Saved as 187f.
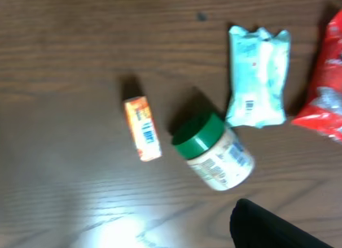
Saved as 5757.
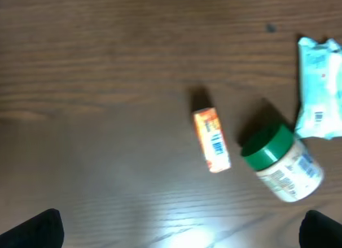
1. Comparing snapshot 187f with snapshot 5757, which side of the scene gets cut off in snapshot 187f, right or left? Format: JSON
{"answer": "left"}
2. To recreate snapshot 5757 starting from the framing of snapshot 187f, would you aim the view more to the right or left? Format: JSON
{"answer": "left"}
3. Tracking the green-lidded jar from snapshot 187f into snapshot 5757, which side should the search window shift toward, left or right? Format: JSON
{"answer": "right"}
